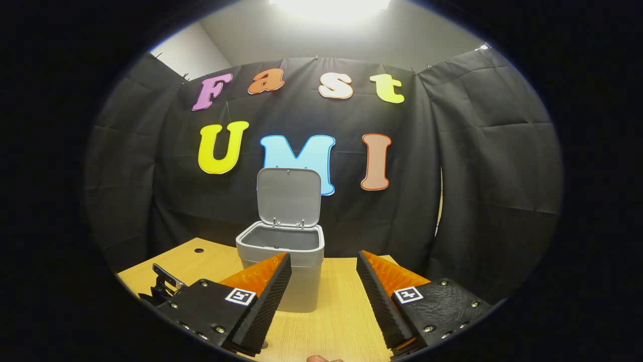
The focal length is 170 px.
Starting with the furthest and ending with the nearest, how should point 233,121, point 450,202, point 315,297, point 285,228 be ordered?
point 233,121, point 450,202, point 285,228, point 315,297

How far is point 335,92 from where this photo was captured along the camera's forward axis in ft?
2.284

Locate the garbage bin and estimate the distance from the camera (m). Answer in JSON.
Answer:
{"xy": [302, 281], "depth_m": 0.298}

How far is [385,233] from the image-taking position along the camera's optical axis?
76.7 cm

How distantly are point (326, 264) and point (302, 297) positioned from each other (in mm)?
390

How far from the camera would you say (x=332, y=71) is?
2.311 ft

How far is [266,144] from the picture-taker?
677mm

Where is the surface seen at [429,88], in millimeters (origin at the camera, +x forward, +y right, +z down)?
(609, 618, -643)

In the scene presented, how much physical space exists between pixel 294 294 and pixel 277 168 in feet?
1.247

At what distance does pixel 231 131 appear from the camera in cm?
67.1

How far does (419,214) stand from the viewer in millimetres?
676

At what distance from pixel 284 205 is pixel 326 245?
41.8 cm

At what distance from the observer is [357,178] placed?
0.722m

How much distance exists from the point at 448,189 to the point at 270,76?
1.154 m

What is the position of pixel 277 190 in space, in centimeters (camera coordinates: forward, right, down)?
(44.4, -13.1, 1.5)

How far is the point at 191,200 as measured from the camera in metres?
0.691

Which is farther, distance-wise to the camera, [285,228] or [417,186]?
[417,186]
